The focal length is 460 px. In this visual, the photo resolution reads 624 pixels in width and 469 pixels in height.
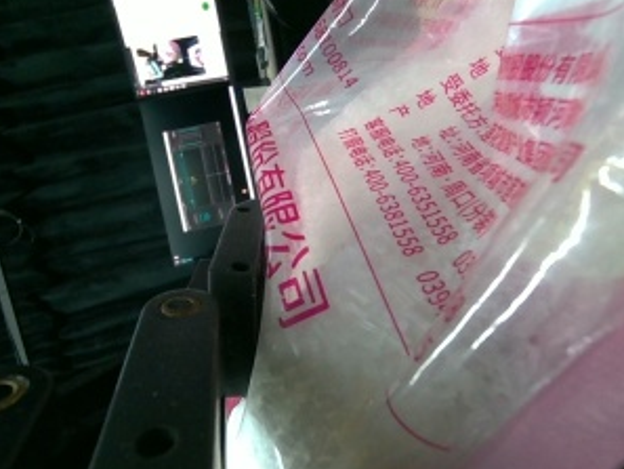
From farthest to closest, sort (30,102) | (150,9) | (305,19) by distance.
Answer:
1. (30,102)
2. (150,9)
3. (305,19)

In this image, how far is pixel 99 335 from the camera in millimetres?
2025

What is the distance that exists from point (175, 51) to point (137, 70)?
14.3cm

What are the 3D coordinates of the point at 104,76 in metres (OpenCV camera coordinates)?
(-0.833, -0.631, 1.809)

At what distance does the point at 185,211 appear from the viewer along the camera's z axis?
1.62m

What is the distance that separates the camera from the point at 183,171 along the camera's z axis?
1597 millimetres

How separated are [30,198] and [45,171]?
13.7cm

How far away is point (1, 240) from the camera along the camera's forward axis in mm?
1929

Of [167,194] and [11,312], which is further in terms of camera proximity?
[11,312]

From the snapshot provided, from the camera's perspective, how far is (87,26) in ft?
5.81

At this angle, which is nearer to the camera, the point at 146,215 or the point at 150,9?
the point at 150,9

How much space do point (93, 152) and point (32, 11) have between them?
1.888ft

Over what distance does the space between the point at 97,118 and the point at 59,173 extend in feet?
0.93

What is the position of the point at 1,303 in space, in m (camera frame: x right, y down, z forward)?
(-1.379, 0.308, 1.984)

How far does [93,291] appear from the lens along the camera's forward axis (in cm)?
198.5

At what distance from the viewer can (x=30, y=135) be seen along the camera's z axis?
6.058 feet

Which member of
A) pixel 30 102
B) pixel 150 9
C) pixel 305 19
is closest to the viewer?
pixel 305 19

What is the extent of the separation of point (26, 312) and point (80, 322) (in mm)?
245

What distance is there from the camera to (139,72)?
1.52m

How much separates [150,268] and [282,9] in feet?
4.29

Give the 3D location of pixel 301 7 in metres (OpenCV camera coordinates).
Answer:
(-0.024, -0.516, 1.037)

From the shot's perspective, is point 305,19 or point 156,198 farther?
point 156,198

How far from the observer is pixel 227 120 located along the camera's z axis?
5.121 feet
